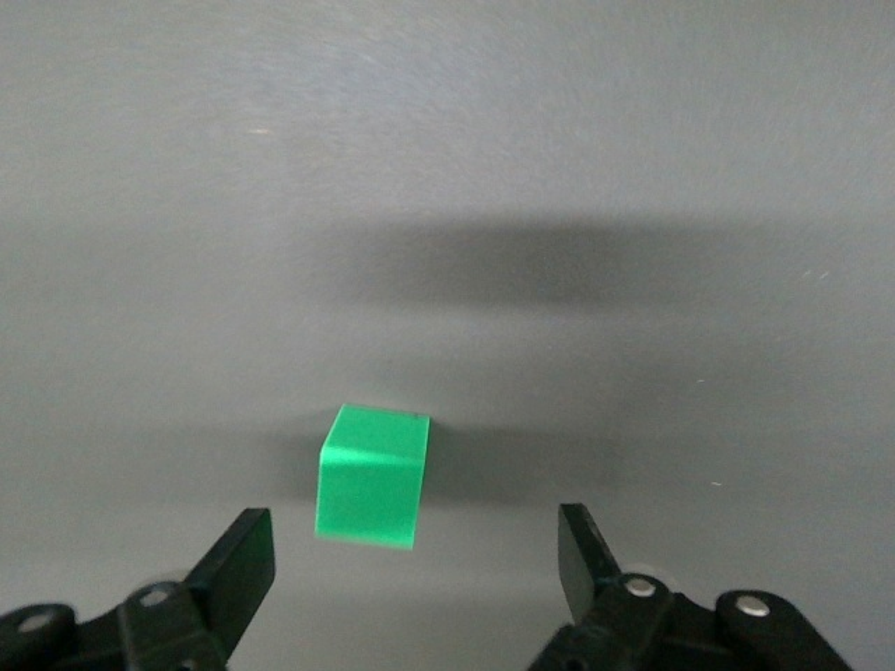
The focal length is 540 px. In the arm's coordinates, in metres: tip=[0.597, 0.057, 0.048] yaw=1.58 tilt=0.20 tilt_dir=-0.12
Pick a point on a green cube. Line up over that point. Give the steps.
Green cube: pixel (372, 475)
Spot straight below the gripper: (422, 512)
Gap right in the image: about -0.016 m
Gap up in the image: about 0.014 m
Image right, in the arm's axes = (cos(yaw), sin(yaw)) = (cos(1.58), sin(1.58)) = (-0.009, 1.000)
Image up, in the arm's axes = (-sin(yaw), cos(yaw)) = (-1.000, -0.009)
Move = gap right * image right + gap up * image up = -0.016 * (-0.009, 1.000) + 0.014 * (-1.000, -0.009) = (-0.014, -0.016) m
Target = tip + move = (0.597, 0.057) + (-0.014, -0.016) = (0.583, 0.041) m
Length of the move = sqrt((-0.014)^2 + (-0.016)^2) = 0.021 m
Lined up before moving (within 0.02 m)? 0.021 >= 0.02, so no
